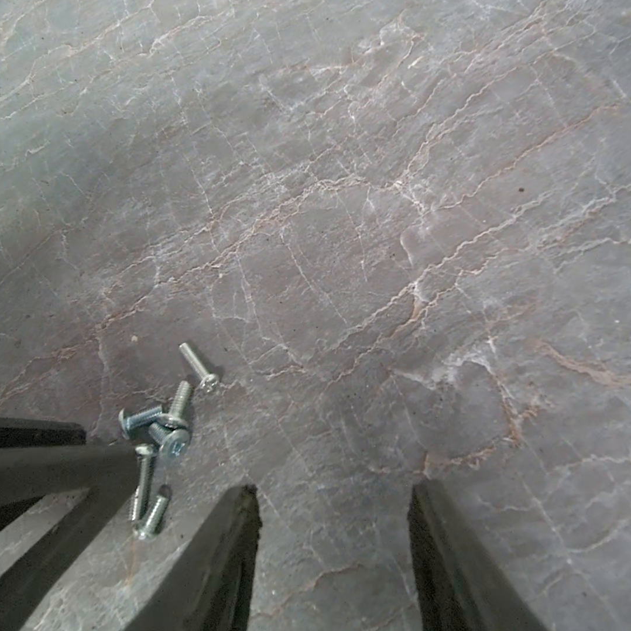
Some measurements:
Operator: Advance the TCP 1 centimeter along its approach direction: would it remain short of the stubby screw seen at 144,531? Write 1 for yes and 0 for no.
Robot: 1
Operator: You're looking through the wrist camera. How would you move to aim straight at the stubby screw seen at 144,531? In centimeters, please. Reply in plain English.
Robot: You'd go 6.8 centimeters to the left and 4.6 centimeters down.
